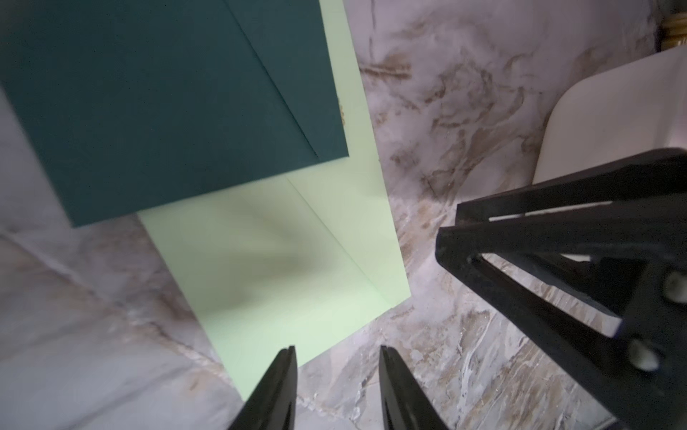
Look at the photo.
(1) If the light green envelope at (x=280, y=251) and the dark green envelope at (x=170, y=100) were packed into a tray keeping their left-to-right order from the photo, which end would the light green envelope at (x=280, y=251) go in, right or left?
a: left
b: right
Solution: b: right
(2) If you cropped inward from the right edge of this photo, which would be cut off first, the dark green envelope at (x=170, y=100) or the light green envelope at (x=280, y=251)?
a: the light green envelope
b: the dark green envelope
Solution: a: the light green envelope
